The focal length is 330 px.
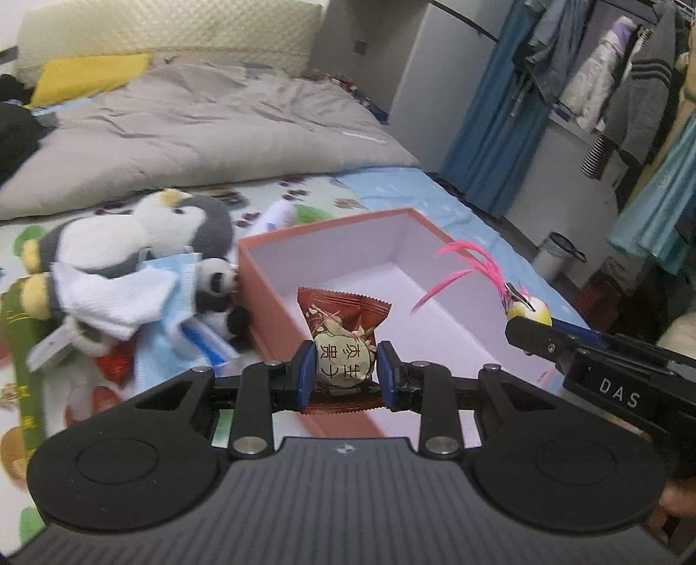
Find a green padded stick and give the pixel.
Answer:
(22, 370)

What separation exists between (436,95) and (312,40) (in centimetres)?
89.1

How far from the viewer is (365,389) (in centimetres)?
13.9

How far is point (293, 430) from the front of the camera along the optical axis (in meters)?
0.33

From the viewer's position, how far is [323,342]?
0.15 m

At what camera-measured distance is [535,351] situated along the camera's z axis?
16.5 centimetres

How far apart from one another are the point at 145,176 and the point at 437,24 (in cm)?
185.8

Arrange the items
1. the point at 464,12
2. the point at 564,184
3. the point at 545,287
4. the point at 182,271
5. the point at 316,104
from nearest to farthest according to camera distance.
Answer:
the point at 182,271
the point at 545,287
the point at 316,104
the point at 464,12
the point at 564,184

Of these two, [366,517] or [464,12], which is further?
[464,12]

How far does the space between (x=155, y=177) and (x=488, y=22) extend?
7.393ft

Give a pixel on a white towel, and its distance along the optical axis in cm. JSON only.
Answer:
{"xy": [118, 300], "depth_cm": 27.6}

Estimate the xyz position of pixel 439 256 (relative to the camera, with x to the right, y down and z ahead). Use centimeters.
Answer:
(15.1, -2.6, 51.8)

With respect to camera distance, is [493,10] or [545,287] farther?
[493,10]

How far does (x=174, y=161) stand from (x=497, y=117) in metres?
2.21

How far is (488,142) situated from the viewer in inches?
82.39

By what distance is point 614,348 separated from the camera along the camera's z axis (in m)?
0.15

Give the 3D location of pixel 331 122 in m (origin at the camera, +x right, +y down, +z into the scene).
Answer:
(-0.054, -0.537, 1.081)

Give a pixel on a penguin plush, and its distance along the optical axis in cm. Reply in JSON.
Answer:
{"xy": [174, 226], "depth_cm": 37.5}

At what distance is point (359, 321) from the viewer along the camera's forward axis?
0.549 ft

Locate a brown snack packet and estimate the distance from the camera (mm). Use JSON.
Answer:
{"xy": [344, 343], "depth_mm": 152}

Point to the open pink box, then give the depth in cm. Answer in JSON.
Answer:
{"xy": [270, 296], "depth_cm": 32.0}

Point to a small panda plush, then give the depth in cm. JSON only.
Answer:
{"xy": [218, 287], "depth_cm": 35.7}

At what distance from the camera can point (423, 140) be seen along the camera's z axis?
7.093ft
